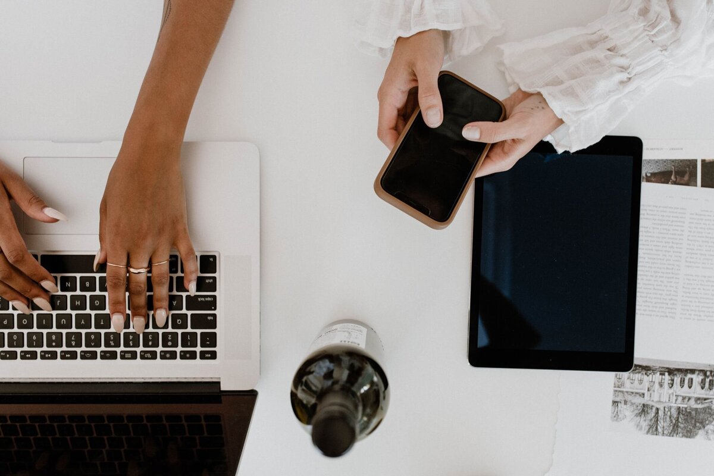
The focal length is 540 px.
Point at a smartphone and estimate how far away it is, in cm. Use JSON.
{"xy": [438, 156], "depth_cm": 52.6}
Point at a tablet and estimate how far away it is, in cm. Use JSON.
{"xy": [558, 260], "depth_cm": 58.6}
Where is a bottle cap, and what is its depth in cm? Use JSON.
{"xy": [335, 424], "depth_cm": 38.7}
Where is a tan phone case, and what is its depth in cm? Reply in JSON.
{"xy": [395, 149], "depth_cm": 52.2}
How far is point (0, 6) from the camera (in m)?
0.569
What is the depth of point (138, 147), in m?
0.538
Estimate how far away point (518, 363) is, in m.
0.596
